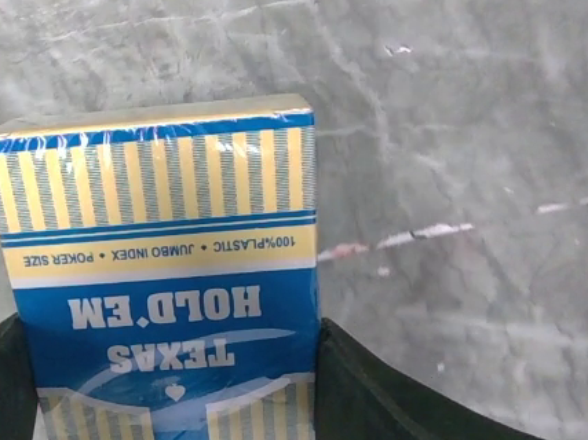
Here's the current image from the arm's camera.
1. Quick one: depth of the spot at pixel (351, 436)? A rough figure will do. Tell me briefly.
Maybe 10 cm.
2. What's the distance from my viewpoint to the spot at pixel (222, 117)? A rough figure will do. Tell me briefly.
Depth: 11 cm.
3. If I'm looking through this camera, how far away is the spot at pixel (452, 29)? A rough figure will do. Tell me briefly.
15 cm or so.
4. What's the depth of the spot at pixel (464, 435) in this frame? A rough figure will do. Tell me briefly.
8 cm from the camera.
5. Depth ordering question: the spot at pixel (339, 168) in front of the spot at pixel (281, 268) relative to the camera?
no
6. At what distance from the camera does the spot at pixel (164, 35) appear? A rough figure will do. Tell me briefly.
Around 15 cm.
